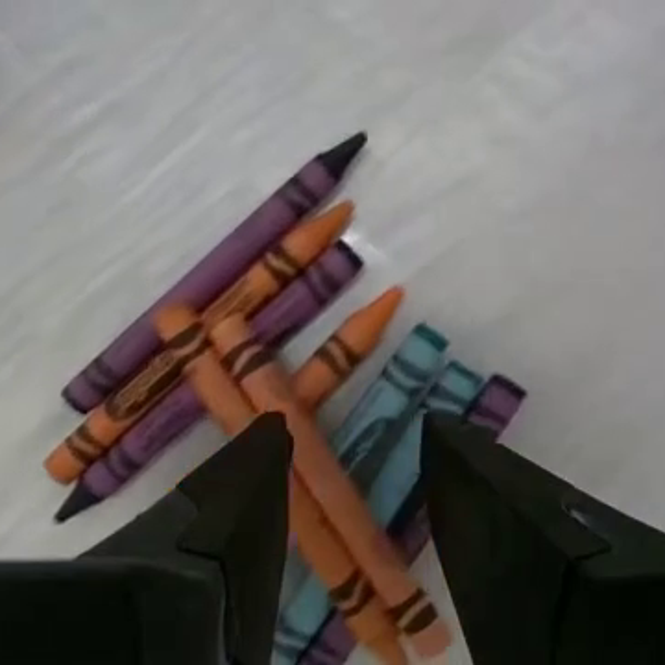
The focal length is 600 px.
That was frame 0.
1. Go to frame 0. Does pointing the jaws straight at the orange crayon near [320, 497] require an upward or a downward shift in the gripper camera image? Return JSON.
{"estimate": "down"}
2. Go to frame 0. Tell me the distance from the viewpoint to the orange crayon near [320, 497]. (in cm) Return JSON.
{"estimate_cm": 12.7}
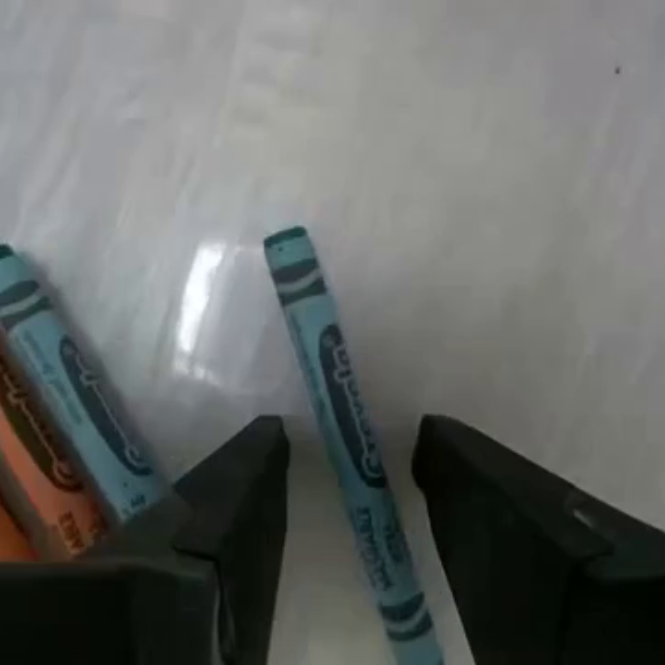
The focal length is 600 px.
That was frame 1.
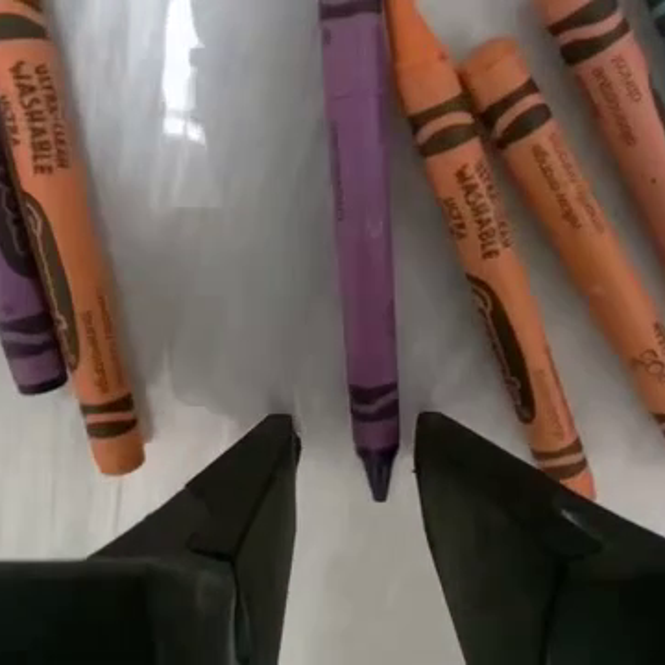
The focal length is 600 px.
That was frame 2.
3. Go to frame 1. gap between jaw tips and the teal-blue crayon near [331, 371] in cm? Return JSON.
{"estimate_cm": 1.6}
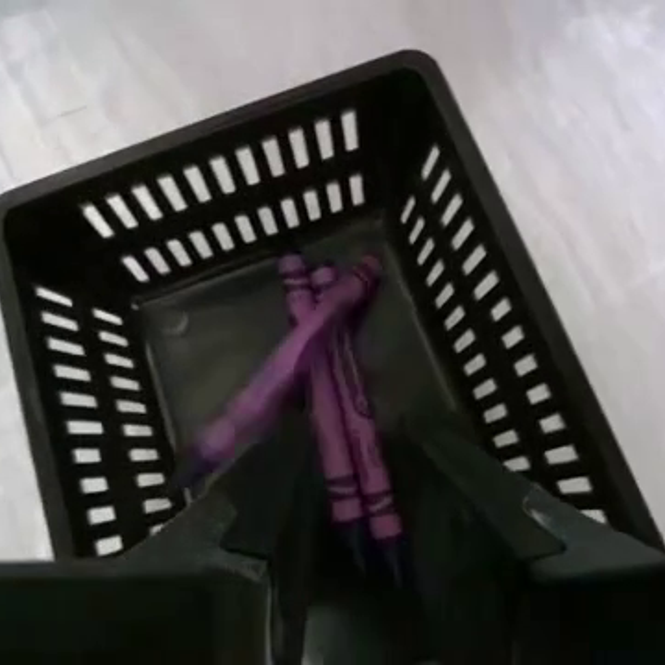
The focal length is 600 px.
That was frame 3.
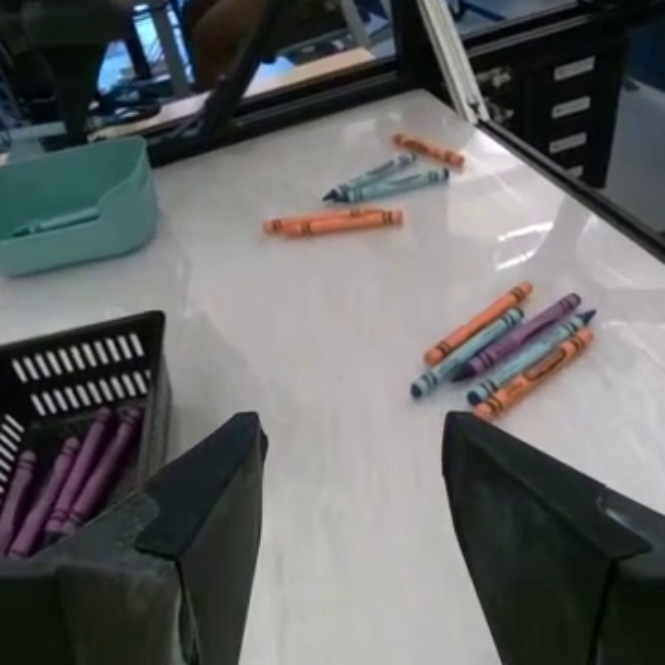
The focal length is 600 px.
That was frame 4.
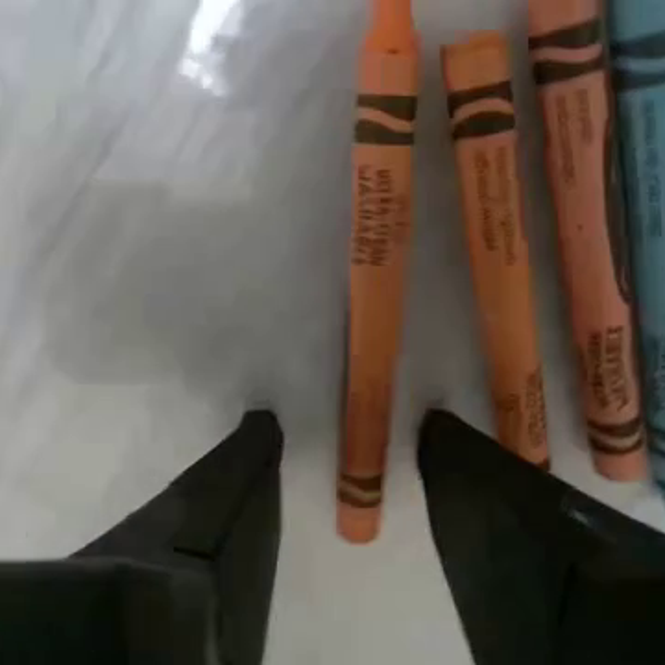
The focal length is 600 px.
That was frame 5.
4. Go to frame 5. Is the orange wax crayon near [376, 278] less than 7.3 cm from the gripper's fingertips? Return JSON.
{"estimate": true}
